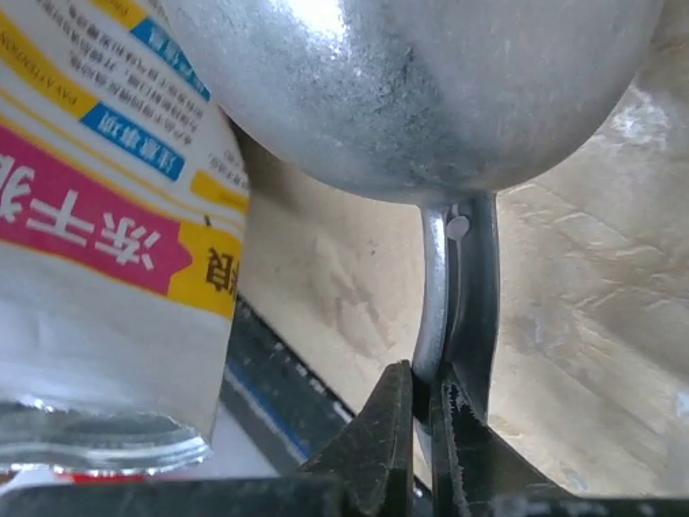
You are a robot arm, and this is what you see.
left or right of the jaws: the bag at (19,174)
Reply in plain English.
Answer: To reach the bag at (19,174), the hand has to go left.
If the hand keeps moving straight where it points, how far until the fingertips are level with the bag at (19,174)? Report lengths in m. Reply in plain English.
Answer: The fingertips would come level with the bag at (19,174) after a forward move of 0.050 metres.
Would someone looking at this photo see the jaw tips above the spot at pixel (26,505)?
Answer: Yes.
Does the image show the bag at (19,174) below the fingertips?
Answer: No.
